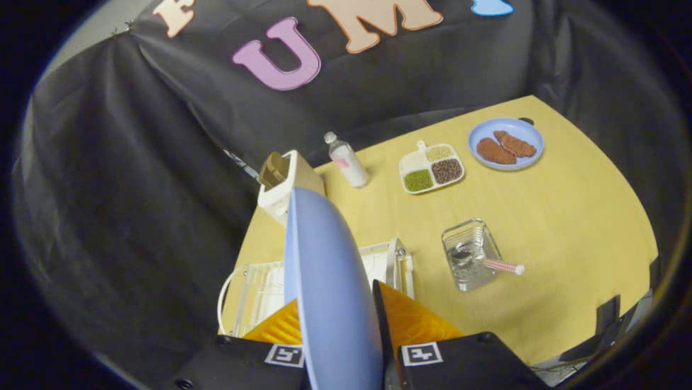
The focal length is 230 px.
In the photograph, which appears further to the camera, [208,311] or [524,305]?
[208,311]

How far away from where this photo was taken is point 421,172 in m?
0.58

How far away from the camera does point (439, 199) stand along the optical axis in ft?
1.67

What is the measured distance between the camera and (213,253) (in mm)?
727

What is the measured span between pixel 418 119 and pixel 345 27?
0.48 m

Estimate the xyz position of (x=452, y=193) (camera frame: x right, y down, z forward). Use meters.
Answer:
(0.247, -0.004, 0.502)

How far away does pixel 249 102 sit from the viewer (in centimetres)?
76.9

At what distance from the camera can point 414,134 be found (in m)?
0.71

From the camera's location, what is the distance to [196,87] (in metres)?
0.66

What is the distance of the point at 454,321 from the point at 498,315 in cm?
8.1

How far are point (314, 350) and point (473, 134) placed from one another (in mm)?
663

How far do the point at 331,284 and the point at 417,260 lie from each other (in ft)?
1.31

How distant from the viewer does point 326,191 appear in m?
0.73

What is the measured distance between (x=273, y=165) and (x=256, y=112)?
37.5cm

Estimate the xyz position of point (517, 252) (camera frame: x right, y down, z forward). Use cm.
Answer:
(31.9, 12.4, 33.6)

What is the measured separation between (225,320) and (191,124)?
0.81 metres

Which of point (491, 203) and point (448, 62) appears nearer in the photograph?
point (491, 203)

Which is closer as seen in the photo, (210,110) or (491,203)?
(491,203)

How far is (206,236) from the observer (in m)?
0.72

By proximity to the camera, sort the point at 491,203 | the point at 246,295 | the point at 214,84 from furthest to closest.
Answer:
1. the point at 214,84
2. the point at 246,295
3. the point at 491,203

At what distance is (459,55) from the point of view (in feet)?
1.85

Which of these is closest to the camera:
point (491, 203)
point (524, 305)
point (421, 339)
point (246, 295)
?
point (421, 339)

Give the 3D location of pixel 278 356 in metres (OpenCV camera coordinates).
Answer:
(-0.026, 0.067, 0.061)
